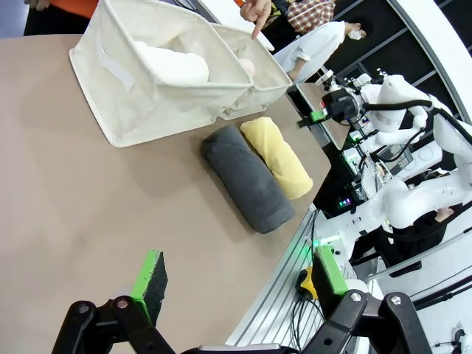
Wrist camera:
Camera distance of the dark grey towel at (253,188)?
467 mm
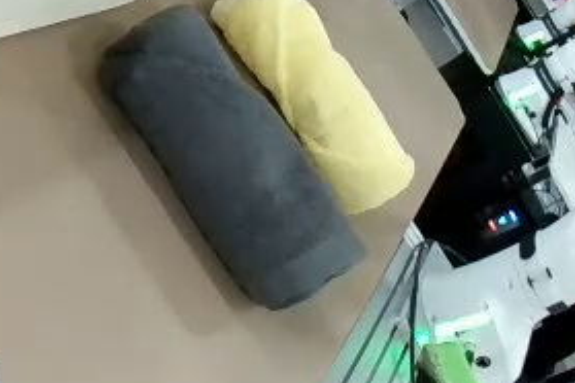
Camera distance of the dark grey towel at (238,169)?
467 mm
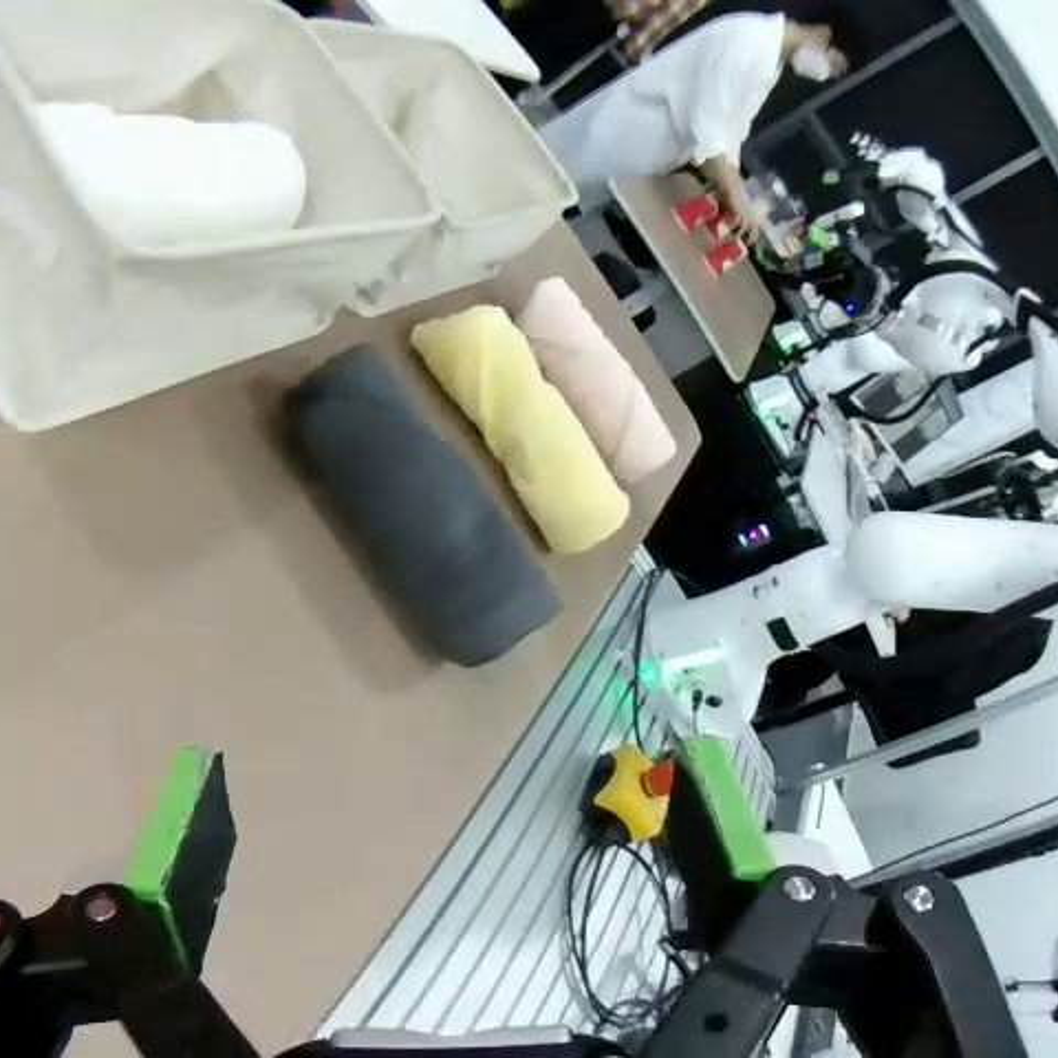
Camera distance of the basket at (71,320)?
332 mm
